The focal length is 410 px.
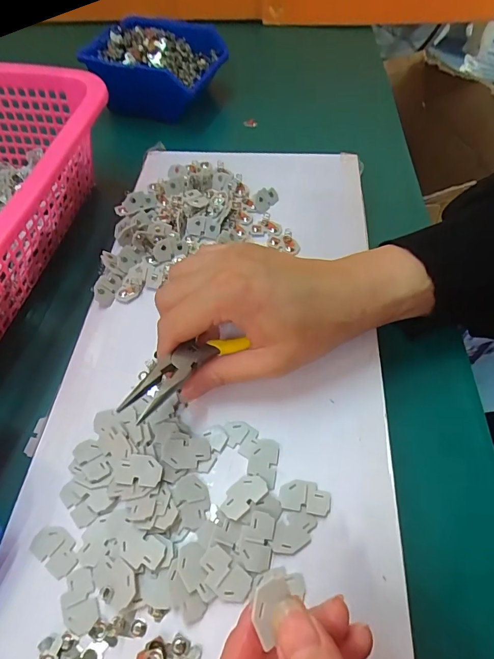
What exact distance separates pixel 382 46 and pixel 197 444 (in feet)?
4.273

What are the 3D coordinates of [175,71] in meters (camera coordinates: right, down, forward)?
(-0.077, -0.280, 0.443)

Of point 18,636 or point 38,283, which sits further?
point 38,283

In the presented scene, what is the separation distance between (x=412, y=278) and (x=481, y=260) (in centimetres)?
5.9

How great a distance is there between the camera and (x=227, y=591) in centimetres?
19.5

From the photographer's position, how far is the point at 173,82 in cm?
42.0

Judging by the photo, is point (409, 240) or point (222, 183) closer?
point (409, 240)

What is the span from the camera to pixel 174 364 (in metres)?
0.228

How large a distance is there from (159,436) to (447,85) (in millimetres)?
1020

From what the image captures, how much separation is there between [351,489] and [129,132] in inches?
18.97

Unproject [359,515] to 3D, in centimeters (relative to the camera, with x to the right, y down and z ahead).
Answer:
(6.0, 9.8, 21.6)

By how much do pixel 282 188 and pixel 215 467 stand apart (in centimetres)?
25.3

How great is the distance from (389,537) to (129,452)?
14.5cm

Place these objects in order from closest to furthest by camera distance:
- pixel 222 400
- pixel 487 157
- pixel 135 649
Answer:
pixel 135 649, pixel 222 400, pixel 487 157

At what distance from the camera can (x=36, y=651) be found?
0.608 feet

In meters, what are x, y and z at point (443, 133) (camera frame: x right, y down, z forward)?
(0.423, -0.422, 0.881)

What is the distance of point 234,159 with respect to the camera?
39.0 centimetres

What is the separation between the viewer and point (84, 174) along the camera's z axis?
1.229ft

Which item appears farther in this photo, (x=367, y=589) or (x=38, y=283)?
(x=38, y=283)

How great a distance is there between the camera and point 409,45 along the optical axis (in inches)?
46.13

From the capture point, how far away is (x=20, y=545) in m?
0.213

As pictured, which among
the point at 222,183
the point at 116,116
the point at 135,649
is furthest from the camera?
the point at 116,116

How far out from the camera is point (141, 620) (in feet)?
0.633
